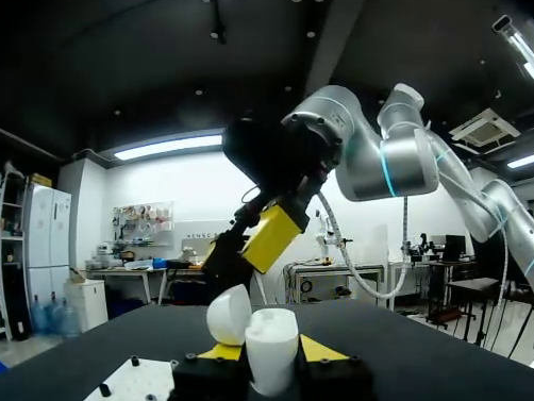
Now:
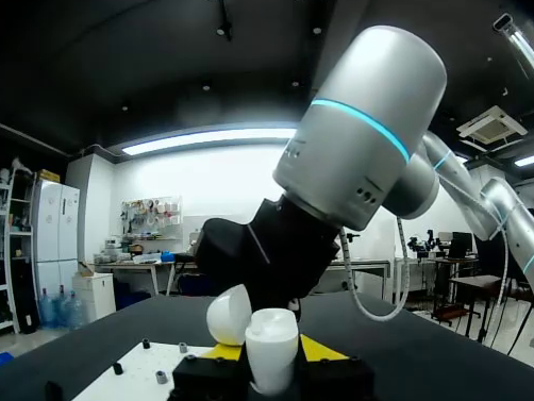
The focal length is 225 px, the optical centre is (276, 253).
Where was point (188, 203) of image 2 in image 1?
[180, 209]
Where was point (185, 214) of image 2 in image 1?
[176, 220]
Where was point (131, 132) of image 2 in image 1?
[124, 136]
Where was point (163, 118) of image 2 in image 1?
[155, 123]
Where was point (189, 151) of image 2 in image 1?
[181, 156]
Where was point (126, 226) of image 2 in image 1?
[117, 232]
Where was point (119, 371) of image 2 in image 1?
[106, 393]
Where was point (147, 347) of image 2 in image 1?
[136, 364]
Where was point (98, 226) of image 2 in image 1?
[89, 231]
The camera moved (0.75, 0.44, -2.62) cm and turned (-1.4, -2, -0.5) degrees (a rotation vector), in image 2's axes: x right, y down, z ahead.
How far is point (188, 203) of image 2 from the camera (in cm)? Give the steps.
Same point in image 1: (180, 209)
Lens distortion: too large to triangulate
Depth by eye ≈ 309.7 cm
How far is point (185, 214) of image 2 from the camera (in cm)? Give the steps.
Same point in image 1: (176, 220)
Lens distortion: too large to triangulate
Depth by eye ≈ 309.0 cm
